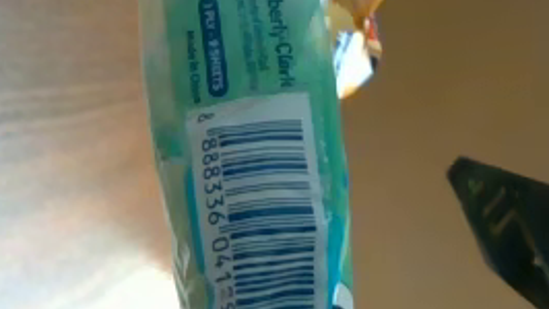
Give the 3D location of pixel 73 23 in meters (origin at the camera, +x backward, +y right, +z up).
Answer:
(-0.307, -0.094, 0.061)

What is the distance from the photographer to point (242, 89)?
76 millimetres

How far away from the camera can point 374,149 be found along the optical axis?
2.834ft

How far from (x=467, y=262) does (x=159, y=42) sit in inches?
32.47

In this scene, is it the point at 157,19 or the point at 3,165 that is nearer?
the point at 157,19

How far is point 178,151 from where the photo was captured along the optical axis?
7.7cm

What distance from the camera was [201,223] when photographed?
7.7 cm

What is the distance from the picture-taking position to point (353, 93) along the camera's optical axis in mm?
859

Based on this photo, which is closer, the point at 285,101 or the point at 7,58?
the point at 285,101

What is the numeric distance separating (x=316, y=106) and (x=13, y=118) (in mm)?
268

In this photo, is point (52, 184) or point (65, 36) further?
point (52, 184)

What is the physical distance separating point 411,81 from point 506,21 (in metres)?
0.132

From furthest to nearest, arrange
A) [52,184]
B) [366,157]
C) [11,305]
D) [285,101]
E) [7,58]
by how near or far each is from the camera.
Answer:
1. [366,157]
2. [11,305]
3. [52,184]
4. [7,58]
5. [285,101]

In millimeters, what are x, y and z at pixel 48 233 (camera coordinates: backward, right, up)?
(-417, -140, -49)

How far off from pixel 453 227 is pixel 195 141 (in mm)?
809

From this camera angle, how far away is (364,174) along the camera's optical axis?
0.876m

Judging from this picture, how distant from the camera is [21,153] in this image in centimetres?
33.8

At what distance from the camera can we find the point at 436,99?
0.821 m

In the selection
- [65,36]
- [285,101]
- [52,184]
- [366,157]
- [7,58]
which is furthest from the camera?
[366,157]

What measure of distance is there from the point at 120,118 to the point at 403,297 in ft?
1.926

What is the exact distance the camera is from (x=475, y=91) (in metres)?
0.801

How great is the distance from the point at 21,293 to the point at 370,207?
53.2cm

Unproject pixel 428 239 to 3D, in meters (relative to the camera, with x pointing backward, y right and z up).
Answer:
(-0.862, 0.195, -0.107)
